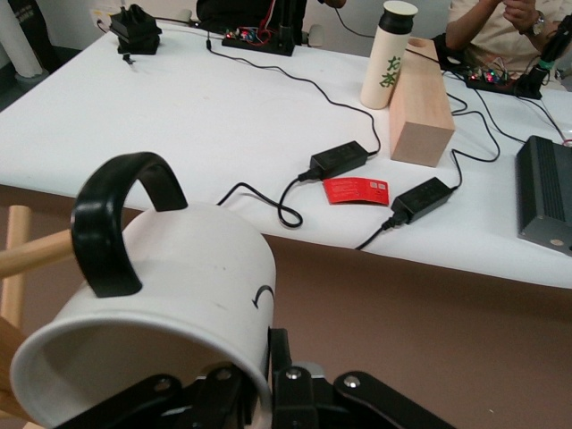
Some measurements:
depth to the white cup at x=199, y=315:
109mm.
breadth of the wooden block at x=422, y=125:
125mm.
